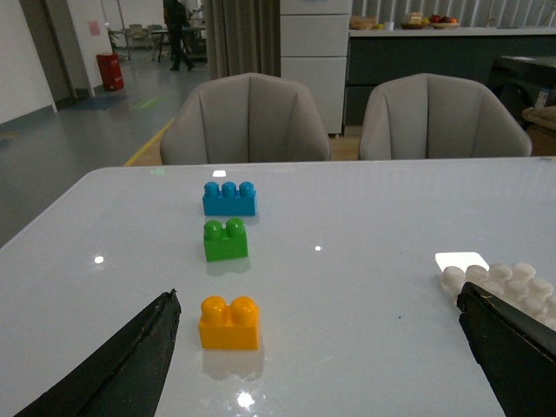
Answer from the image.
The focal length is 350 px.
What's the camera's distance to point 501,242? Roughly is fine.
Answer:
0.56 m
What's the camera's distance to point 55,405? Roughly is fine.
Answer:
0.06 m
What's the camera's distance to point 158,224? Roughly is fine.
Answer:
0.63 m
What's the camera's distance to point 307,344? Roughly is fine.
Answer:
0.39 m
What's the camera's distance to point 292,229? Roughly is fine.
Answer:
0.60 m
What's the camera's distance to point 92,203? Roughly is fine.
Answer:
0.71 m
